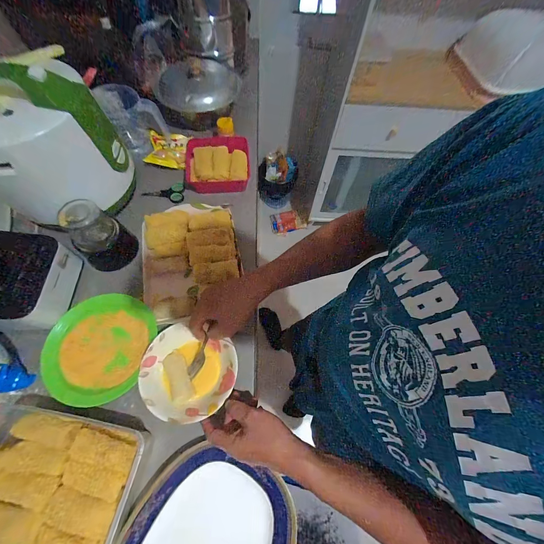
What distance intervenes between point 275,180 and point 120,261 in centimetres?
114.7

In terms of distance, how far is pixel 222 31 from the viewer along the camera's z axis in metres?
0.78

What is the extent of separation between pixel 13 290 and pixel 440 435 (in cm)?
65.7

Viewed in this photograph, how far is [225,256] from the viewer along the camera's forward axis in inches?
21.03

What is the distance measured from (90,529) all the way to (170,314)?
1.058 feet

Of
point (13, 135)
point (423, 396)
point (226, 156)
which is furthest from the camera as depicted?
point (226, 156)

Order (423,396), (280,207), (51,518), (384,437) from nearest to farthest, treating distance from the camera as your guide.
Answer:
(423,396) < (384,437) < (51,518) < (280,207)

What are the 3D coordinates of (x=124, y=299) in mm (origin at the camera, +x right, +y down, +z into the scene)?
(-307, 58, 530)

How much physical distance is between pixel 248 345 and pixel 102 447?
0.27 metres

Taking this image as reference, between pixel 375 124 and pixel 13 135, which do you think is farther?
pixel 375 124

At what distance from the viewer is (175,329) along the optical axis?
492mm

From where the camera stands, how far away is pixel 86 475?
1.207 ft

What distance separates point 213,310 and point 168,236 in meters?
0.20

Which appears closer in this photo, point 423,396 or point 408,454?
point 423,396

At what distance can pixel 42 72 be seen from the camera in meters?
0.40

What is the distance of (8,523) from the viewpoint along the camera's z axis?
33.8cm

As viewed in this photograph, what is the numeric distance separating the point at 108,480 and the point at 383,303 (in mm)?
458

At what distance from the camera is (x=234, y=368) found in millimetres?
457

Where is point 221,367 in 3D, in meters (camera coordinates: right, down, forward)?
(-0.097, 0.183, 0.488)

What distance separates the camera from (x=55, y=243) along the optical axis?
50.1cm

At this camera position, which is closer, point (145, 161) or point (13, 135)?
point (13, 135)

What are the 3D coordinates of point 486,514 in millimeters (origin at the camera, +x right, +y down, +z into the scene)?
(154, 173, 182)

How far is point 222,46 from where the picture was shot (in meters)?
0.86
